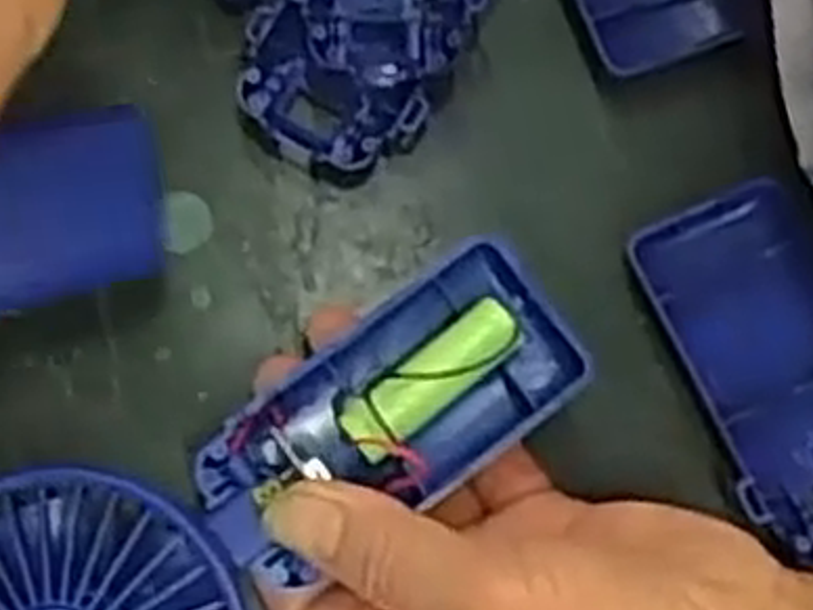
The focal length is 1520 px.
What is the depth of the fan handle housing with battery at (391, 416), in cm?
36.4
